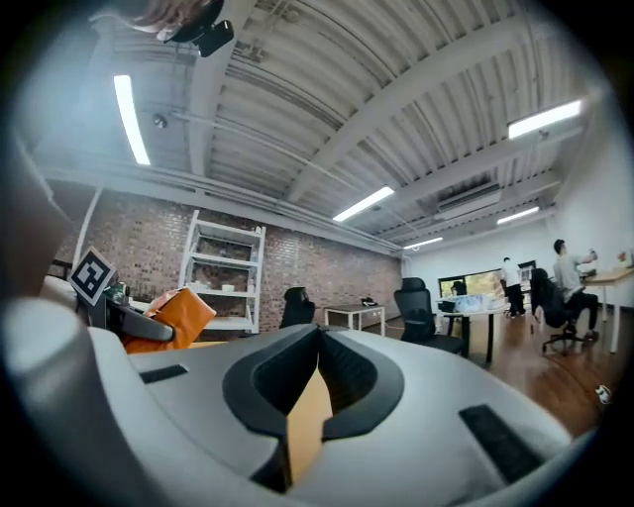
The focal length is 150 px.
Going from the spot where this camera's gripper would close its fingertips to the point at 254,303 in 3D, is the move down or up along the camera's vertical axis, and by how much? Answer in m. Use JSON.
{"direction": "down", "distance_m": 0.833}

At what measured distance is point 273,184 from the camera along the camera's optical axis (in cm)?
263.1

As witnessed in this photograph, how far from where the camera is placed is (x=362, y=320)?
3.810 meters

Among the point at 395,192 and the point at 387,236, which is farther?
the point at 387,236

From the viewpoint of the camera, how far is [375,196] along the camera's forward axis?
1961 mm

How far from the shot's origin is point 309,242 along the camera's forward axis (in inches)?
133.48

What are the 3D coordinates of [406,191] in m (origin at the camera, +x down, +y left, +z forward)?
(-1.144, -1.694, 2.483)

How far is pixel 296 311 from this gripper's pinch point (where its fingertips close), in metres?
1.247

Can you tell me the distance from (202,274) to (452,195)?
507.3 cm

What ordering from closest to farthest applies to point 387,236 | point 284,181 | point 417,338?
point 417,338
point 284,181
point 387,236

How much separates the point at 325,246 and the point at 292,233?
0.894 meters

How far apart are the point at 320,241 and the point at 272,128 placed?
250.5 cm

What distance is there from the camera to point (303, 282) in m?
3.077

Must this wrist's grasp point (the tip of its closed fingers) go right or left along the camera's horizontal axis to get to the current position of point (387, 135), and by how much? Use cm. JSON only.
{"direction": "right", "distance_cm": 93.6}

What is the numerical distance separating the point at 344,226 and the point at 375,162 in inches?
62.75

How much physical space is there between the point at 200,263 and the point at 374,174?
3223mm

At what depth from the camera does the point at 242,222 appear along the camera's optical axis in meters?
2.623

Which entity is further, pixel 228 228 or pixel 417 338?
pixel 228 228

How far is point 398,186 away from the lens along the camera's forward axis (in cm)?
254.4

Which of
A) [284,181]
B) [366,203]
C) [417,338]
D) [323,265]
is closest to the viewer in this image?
[417,338]

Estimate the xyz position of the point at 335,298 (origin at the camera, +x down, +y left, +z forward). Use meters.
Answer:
(1.099, -0.438, 3.459)

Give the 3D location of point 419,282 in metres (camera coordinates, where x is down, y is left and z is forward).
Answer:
(0.364, -1.222, 1.572)

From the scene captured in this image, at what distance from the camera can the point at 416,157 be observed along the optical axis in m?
1.843

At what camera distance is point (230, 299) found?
2.196 m

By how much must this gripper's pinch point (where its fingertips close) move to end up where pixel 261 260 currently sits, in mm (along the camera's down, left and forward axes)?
(69, 768, 1913)

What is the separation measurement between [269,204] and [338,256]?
2103 millimetres

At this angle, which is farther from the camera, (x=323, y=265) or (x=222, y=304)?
(x=323, y=265)
